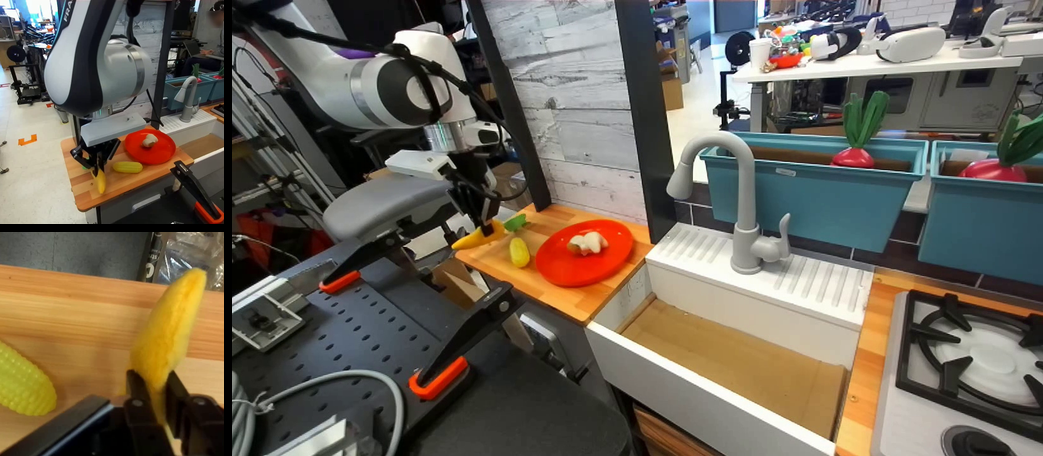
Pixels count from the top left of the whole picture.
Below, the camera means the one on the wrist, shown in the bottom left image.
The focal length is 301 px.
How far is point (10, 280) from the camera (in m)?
0.19
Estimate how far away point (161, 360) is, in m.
0.16
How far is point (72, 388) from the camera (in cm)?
20.7
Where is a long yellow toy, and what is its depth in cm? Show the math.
Position in the image: (169, 329)
Endpoints: (138, 333), (187, 348)
Apparent size = √((187 − 138)² + (348 − 333)²) = 51 px
Physical size ≈ 2.9 cm
Distance from the camera = focal length × physical size / apparent size = 301 × 2.9 / 51 = 17.1 cm
